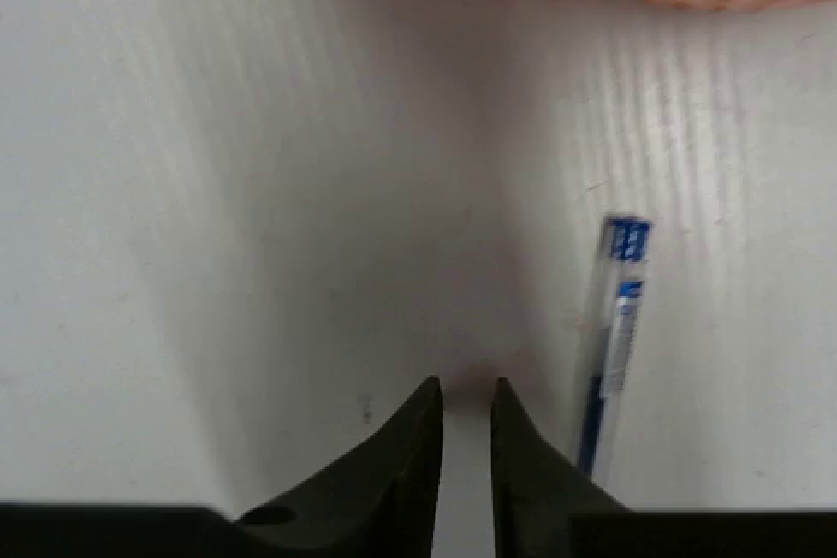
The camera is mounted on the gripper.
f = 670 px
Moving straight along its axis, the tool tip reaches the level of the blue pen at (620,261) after 1.6 centimetres.
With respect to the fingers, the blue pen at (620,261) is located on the right.
